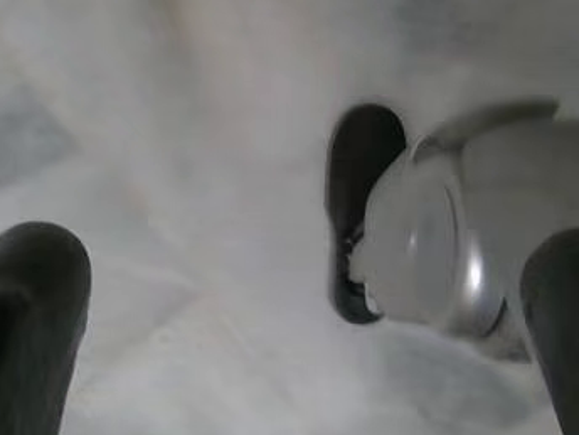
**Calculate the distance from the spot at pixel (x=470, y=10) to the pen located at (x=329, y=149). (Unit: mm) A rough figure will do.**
No pen visible

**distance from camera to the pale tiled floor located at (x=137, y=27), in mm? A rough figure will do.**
597

